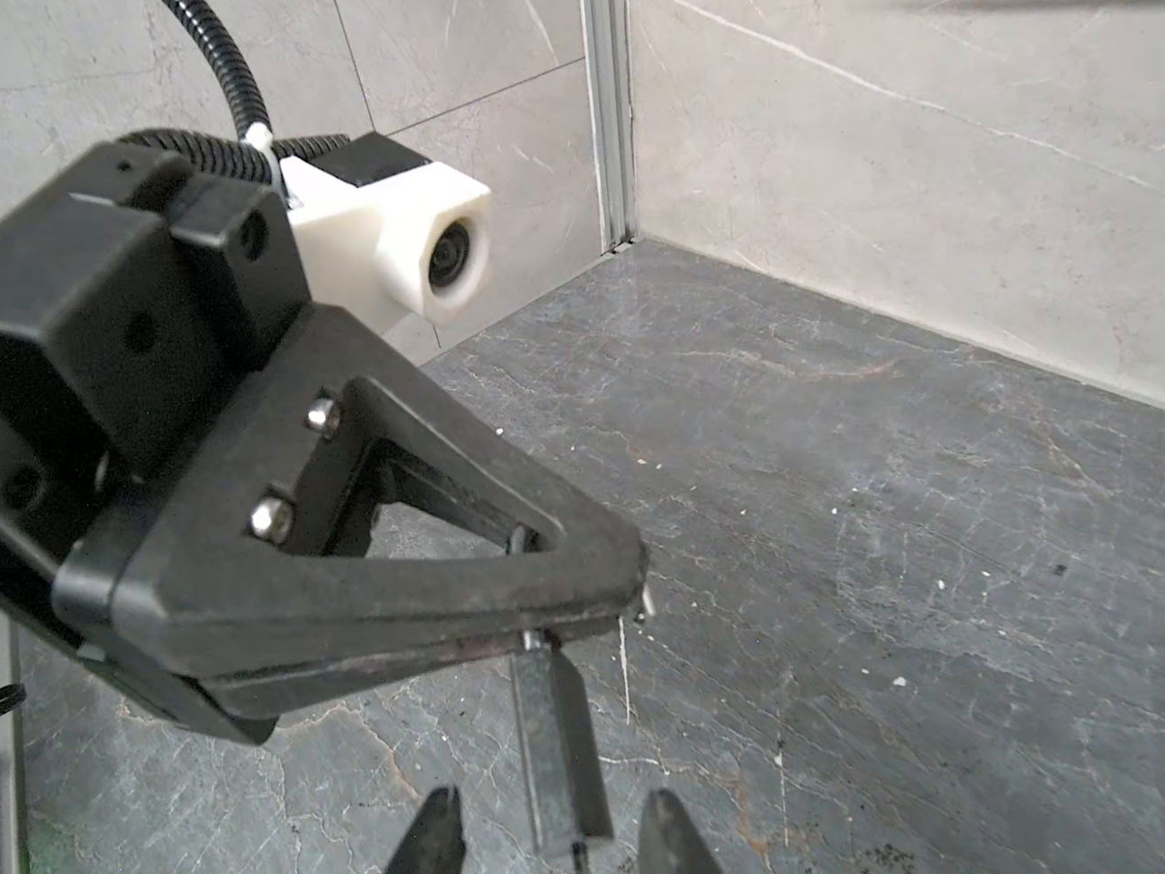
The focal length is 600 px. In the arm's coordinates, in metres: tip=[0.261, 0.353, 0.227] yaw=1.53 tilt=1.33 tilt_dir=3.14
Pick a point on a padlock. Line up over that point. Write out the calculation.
Padlock: at (564, 752)
Where the gripper would land: (545, 816)
Gap right in the image ≈ 0.004 m
Gap up in the image ≈ 0.007 m
Image right, in the arm's axes = (cos(yaw), sin(yaw)) = (cos(1.53), sin(1.53)) = (0.041, 0.999)
Image up, in the arm's axes = (-sin(yaw), cos(yaw)) = (-0.999, 0.041)
Move = gap right * image right + gap up * image up = 0.004 * (0.041, 0.999) + 0.007 * (-0.999, 0.041) = (-0.007, 0.004) m
Goal = tip + move = (0.261, 0.353) + (-0.007, 0.004) = (0.254, 0.357) m
Distance to move = sqrt((-0.007)^2 + 0.004^2) = 0.008 m
Lined up to begin with (within 0.02 m)? 0.008 < 0.02, so yes
